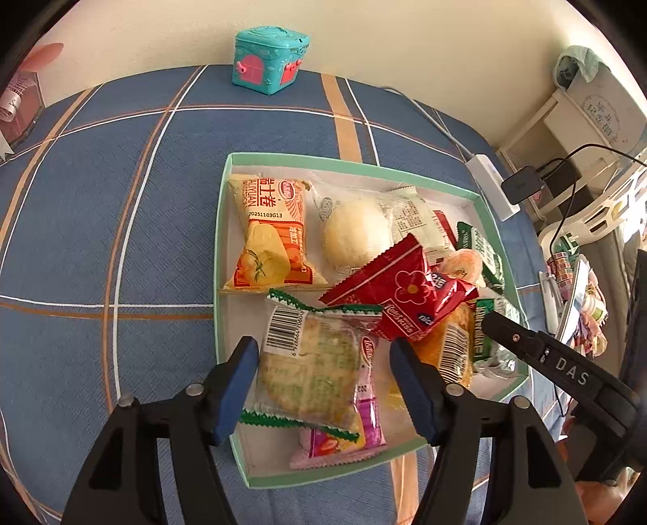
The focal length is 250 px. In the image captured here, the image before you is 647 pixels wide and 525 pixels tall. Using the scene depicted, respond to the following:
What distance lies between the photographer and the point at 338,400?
0.100 m

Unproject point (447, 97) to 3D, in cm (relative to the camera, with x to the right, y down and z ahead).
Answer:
(25.8, -37.1, 36.1)

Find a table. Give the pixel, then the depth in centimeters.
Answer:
(122, 241), 14.7 centimeters

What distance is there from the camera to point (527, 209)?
0.384 m

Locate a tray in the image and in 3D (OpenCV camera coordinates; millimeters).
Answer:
[476,200], at (195, -98, 260)

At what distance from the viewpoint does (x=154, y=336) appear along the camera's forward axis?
0.447ft

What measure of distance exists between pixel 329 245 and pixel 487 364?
0.146 metres

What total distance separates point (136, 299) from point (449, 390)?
18.8 centimetres

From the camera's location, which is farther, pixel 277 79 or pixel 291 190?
pixel 277 79

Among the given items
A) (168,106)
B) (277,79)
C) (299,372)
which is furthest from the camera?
(277,79)

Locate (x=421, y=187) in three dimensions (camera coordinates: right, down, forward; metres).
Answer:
(0.106, -0.096, 0.238)

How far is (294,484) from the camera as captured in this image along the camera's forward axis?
0.104 m

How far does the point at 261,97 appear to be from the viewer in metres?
0.243

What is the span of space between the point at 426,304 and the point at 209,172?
19.6cm

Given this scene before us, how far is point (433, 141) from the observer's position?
0.318 meters

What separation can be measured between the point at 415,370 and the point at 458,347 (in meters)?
0.083

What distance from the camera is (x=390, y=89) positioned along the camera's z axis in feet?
1.144

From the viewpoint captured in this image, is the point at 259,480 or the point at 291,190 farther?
the point at 291,190

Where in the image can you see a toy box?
(269, 60)

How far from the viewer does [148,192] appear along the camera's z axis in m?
0.165
